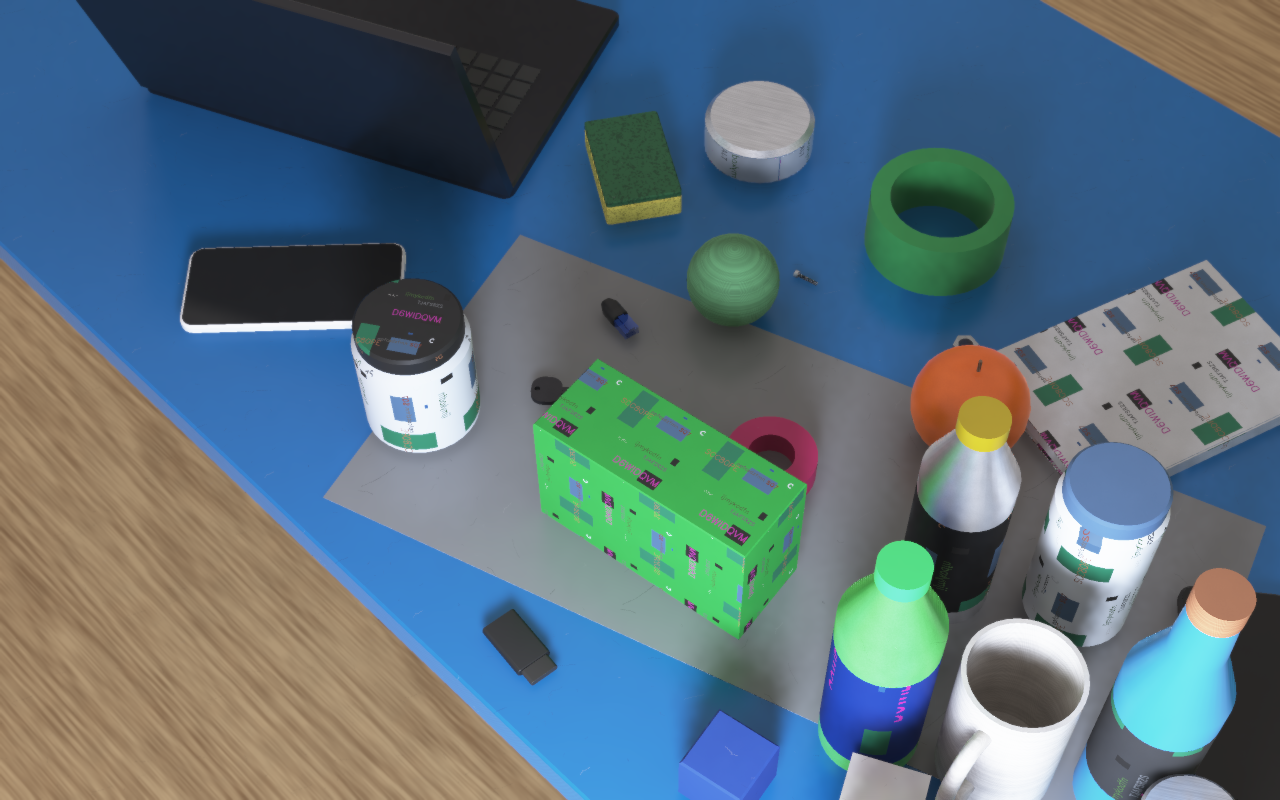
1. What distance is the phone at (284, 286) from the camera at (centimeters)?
126.2 cm
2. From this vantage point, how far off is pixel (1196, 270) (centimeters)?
125.5 cm
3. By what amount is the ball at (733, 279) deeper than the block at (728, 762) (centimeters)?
19.8 cm
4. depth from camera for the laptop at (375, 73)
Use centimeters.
119.6 cm
